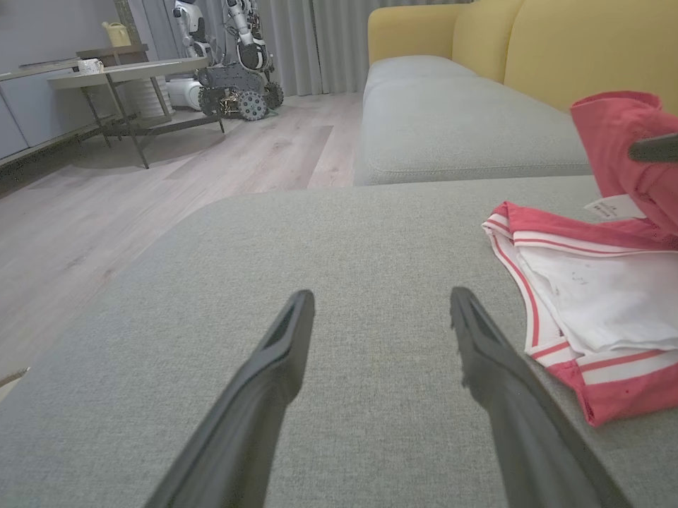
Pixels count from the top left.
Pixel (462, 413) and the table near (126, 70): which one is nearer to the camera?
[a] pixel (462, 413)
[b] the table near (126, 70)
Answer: a
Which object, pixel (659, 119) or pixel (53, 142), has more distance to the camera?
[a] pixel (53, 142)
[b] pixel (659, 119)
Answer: a
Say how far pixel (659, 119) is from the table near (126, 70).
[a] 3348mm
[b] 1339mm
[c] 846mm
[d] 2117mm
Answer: d
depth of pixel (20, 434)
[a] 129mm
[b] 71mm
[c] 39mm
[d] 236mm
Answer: d
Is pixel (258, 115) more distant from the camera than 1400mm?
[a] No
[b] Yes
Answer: b
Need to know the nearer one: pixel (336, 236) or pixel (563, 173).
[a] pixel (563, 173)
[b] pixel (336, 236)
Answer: b
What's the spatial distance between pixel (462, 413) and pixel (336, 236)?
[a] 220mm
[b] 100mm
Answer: a
